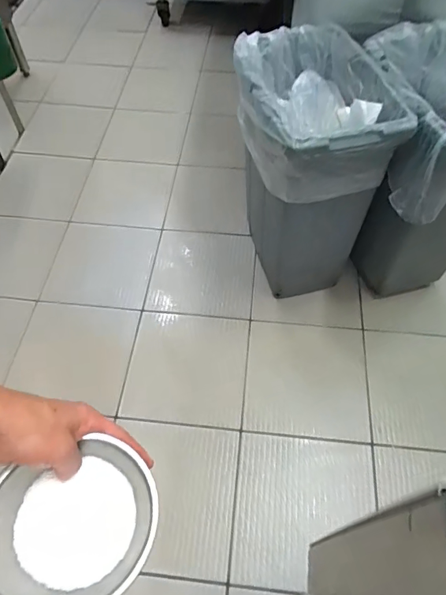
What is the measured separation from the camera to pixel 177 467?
38.35 inches

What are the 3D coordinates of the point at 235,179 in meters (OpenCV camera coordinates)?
(0.043, -0.407, 1.490)

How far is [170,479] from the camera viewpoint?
0.96 m

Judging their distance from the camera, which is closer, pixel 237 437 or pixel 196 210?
pixel 237 437

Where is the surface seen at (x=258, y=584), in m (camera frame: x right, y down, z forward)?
(0.070, 0.569, 0.853)

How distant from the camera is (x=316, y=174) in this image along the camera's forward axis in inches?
31.45

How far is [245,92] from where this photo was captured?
963 millimetres

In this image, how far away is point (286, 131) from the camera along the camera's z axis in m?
0.76

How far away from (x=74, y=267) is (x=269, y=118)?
95.5 cm

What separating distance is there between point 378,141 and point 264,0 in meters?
1.71

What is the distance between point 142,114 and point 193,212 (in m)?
0.50

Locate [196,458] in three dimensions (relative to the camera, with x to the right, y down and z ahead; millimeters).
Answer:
(-61, 369, 984)

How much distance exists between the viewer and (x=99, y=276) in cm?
150.8

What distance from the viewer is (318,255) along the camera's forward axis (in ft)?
3.52

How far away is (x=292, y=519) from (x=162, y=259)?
784mm

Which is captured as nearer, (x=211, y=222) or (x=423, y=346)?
(x=423, y=346)

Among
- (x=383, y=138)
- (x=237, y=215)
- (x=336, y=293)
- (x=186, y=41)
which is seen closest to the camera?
(x=383, y=138)

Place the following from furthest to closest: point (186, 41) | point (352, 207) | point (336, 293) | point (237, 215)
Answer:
point (186, 41) > point (237, 215) > point (336, 293) > point (352, 207)

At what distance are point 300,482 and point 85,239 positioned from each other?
99.3 cm

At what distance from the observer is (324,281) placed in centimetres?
118.4

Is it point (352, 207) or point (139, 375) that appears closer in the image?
point (352, 207)

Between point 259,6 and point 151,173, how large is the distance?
1.15 metres

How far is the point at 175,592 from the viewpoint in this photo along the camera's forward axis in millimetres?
850
